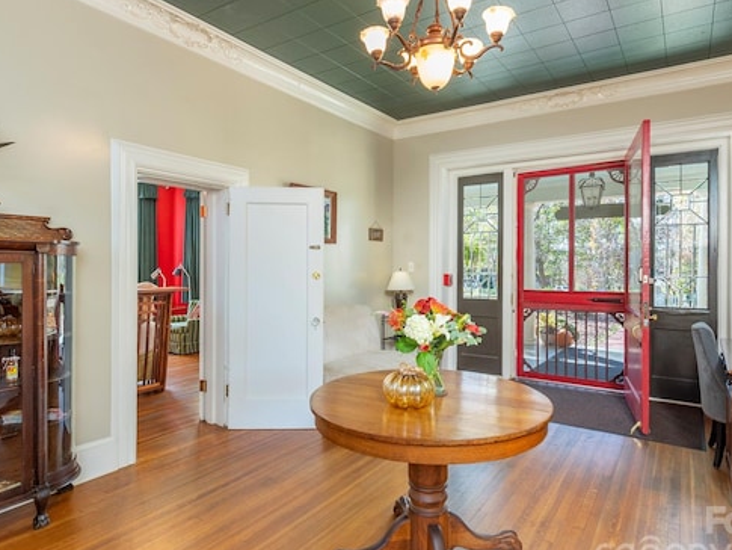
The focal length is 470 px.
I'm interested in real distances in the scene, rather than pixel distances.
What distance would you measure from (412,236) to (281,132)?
2.06 metres

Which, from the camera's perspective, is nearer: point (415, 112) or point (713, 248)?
point (713, 248)

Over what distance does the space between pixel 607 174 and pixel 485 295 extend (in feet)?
5.79

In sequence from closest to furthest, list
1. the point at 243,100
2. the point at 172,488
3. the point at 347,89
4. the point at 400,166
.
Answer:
the point at 172,488 → the point at 243,100 → the point at 347,89 → the point at 400,166

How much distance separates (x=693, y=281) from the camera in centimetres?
424

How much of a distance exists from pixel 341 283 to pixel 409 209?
1334mm

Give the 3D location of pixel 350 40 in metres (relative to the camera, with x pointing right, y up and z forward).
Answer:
(-0.11, 1.80, 3.61)

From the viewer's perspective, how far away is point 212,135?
3609 millimetres

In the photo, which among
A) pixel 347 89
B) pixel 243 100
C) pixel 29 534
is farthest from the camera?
pixel 347 89

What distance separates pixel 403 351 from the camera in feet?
6.31

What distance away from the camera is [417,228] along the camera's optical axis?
5541 mm

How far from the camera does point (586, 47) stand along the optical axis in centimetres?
369

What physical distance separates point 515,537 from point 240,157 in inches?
126

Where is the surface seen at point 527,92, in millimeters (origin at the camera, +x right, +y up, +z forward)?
(1613, 1812, 4654)

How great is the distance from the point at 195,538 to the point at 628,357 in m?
3.77

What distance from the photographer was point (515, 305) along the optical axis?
516 centimetres

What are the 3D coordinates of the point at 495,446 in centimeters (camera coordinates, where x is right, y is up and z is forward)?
(44, -58, 160)

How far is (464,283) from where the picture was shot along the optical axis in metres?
5.46

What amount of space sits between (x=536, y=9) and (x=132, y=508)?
392 cm

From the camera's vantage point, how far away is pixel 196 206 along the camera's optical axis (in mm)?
8212

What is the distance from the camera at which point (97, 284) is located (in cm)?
299

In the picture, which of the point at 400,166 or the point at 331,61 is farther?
the point at 400,166

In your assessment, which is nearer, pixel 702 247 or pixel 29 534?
pixel 29 534
